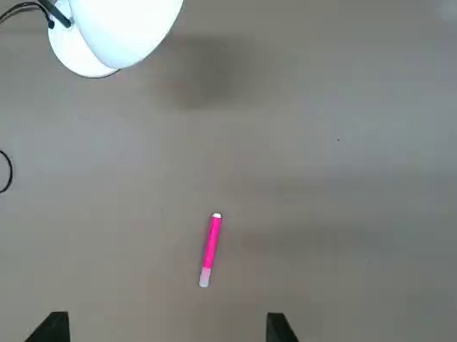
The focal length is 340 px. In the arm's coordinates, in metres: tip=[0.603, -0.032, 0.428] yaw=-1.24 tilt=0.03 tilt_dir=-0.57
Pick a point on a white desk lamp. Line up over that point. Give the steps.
White desk lamp: at (118, 32)
Where the gripper would land: (182, 211)
Gap right in the picture ≈ -0.049 m
Gap up in the picture ≈ 0.185 m
Picture right, in the arm's axes = (cos(yaw), sin(yaw)) = (cos(-1.24), sin(-1.24)) = (0.325, -0.946)
Picture up, in the arm's axes = (-sin(yaw), cos(yaw)) = (0.946, 0.325)
Move = gap right × picture right + gap up × picture up = -0.049 × (0.325, -0.946) + 0.185 × (0.946, 0.325) = (0.159, 0.106) m
Goal = tip + move = (0.603, -0.032) + (0.159, 0.106) = (0.762, 0.074) m
Length of the move = √(0.159² + 0.106²) = 0.191 m
Already lined up (within 0.02 m)? 0.191 ≥ 0.02, so no
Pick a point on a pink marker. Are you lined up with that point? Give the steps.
Pink marker: at (209, 251)
Where the gripper would land: (182, 211)
Gap right in the picture ≈ 0.048 m
Gap up in the picture ≈ -0.067 m
Picture right, in the arm's axes = (cos(yaw), sin(yaw)) = (cos(-1.24), sin(-1.24)) = (0.325, -0.946)
Picture up, in the arm's axes = (-sin(yaw), cos(yaw)) = (0.946, 0.325)
Move = gap right × picture right + gap up × picture up = 0.048 × (0.325, -0.946) + (-0.067) × (0.946, 0.325) = (-0.048, -0.067) m
Goal = tip + move = (0.603, -0.032) + (-0.048, -0.067) = (0.555, -0.099) m
Length of the move = √((-0.048)² + (-0.067)²) = 0.082 m
Lined up (within 0.02 m)? 0.082 ≥ 0.02, so no
